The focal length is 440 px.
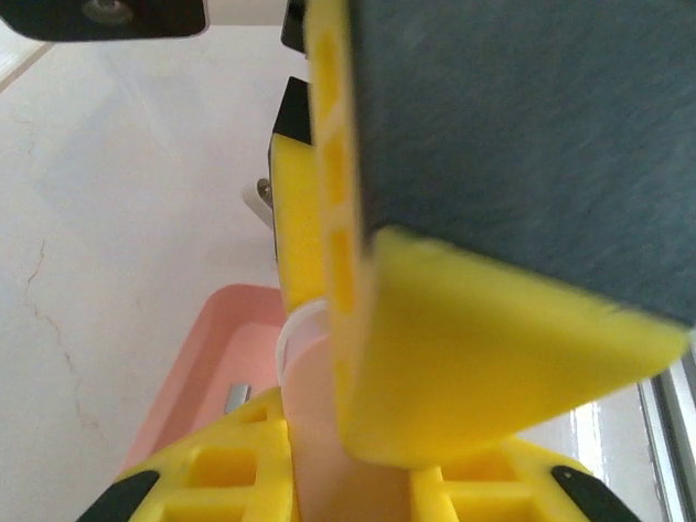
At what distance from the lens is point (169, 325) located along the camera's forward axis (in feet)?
1.084

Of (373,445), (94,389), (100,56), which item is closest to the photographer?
(373,445)

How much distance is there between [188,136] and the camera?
47.0cm

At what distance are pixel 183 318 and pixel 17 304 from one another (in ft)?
0.483

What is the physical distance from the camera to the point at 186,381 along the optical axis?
0.275 m

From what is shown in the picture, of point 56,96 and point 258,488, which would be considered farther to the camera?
point 56,96

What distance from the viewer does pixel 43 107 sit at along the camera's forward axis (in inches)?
20.79

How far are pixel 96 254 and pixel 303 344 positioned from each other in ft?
1.233

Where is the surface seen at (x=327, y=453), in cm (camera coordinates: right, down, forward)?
(-0.3, 3.0, 6.8)

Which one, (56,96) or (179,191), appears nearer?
(179,191)

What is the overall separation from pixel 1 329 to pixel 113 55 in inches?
16.70

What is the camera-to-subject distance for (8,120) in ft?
1.692

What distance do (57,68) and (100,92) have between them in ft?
0.343

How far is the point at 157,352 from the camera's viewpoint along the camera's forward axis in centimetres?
31.7

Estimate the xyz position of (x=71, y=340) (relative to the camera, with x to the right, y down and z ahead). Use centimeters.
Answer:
(-21.1, 6.1, 32.8)

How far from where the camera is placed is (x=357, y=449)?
60 millimetres

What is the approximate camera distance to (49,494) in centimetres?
26.4

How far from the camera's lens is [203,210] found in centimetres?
40.1

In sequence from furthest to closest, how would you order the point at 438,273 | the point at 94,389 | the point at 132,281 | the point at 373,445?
the point at 132,281 > the point at 94,389 > the point at 373,445 > the point at 438,273

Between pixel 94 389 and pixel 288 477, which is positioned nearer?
pixel 288 477

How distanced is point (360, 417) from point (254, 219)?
0.351 metres

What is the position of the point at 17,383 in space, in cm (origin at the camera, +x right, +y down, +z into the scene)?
(-23.9, 8.8, 31.0)
